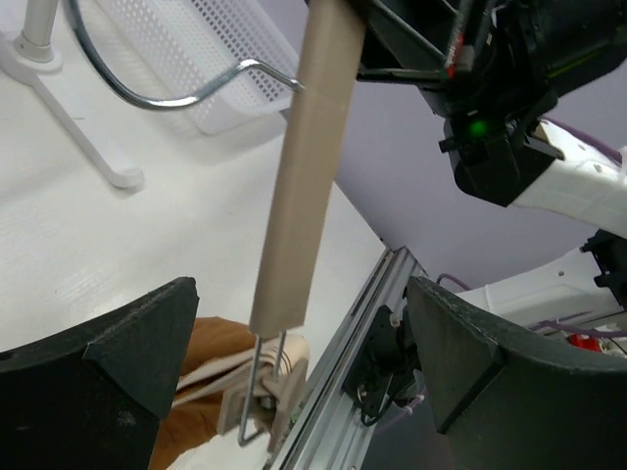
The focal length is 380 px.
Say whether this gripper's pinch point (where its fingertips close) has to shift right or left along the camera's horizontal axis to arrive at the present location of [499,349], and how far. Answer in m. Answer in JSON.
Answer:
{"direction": "right", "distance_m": 0.043}

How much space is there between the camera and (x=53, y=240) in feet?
1.242

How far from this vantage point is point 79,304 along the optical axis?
1.207 ft

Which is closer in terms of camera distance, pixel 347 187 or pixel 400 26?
pixel 400 26

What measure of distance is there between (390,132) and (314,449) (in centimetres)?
56.4

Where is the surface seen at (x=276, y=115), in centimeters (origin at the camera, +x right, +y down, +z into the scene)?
(-7.9, -25.1, 76.6)

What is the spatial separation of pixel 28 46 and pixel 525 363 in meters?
0.547

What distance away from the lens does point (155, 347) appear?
0.362 ft

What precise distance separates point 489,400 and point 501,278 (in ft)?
2.636

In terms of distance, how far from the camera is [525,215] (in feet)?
2.360

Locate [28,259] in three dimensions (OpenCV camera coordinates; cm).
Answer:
(-27.0, 1.8, 35.6)

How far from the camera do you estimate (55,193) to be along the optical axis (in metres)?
0.400

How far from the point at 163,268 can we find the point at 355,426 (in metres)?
0.334

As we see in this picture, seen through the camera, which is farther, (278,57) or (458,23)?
(278,57)

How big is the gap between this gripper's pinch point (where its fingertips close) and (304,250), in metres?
0.013

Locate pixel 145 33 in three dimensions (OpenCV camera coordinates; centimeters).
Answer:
(-23.9, -28.9, 53.0)

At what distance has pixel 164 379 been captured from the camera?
0.383 feet

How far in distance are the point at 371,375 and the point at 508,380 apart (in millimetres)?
547

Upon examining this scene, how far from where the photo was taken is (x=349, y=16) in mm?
145

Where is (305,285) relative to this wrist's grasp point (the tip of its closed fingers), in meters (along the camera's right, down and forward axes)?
(0.001, 0.002, 0.009)

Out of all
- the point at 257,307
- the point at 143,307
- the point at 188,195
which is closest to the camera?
the point at 143,307

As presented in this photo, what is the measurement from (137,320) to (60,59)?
492mm

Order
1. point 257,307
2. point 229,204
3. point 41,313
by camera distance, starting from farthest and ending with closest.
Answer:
point 229,204, point 41,313, point 257,307

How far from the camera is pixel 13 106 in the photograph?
1.355 ft

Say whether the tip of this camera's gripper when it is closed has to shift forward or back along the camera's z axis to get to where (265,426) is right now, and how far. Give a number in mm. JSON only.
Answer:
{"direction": "forward", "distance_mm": 21}

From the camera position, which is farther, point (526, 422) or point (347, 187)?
point (347, 187)

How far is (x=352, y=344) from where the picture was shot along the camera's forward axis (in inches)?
23.36
